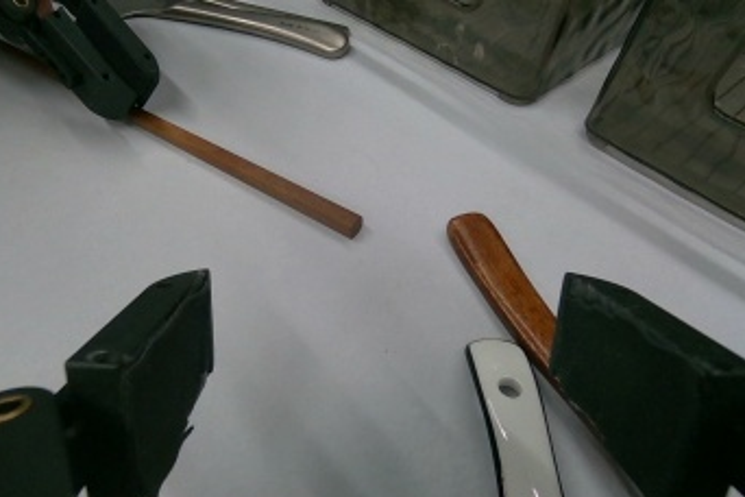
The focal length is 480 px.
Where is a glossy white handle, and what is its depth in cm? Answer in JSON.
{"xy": [504, 376], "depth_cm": 12.8}
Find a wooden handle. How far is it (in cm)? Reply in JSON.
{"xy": [249, 173], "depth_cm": 18.6}
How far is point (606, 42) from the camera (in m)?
0.227
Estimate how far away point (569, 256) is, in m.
0.162
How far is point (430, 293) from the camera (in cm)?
15.4
